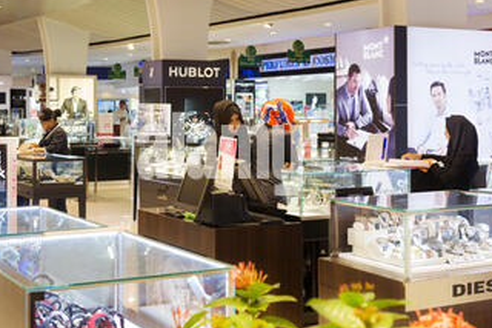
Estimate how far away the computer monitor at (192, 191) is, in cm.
512.5
